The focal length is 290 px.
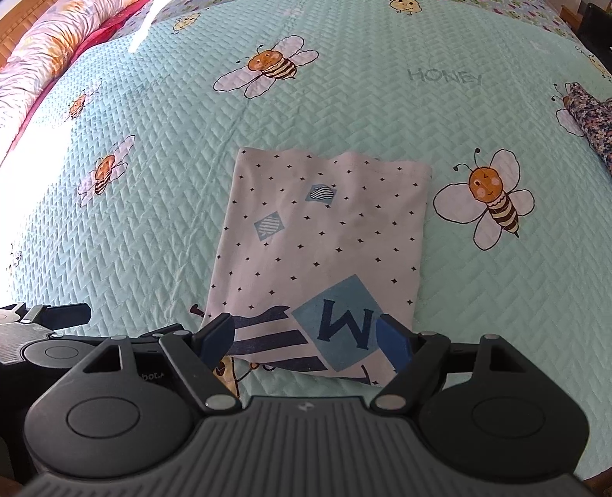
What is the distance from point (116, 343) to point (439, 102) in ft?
1.417

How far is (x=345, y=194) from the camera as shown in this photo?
0.281 metres

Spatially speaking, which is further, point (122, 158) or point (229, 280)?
point (122, 158)

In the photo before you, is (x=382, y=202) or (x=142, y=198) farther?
(x=142, y=198)

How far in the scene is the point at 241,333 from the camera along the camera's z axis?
0.248 meters

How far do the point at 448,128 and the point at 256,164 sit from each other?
0.248 metres

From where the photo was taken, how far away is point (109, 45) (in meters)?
0.659

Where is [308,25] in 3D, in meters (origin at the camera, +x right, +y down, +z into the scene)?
(0.004, -0.454, 0.459)

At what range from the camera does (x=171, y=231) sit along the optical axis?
1.073ft

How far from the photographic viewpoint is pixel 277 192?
29.5 cm

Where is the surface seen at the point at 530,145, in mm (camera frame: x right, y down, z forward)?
(313, -145, 294)

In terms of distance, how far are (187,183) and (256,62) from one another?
0.265m

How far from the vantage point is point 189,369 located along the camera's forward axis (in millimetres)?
70

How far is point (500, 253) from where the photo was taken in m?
0.256

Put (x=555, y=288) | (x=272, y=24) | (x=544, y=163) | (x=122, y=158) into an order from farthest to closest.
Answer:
(x=272, y=24) > (x=122, y=158) > (x=544, y=163) > (x=555, y=288)

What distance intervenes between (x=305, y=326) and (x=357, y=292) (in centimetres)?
5.4

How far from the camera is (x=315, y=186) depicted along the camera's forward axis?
293 mm

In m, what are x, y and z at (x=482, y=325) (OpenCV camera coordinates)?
(0.171, 0.074, 0.236)

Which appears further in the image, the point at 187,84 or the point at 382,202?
the point at 187,84

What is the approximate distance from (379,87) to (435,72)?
0.110 meters

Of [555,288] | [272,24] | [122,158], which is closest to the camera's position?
[555,288]

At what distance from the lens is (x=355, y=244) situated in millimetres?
255

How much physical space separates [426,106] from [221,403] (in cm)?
40.7
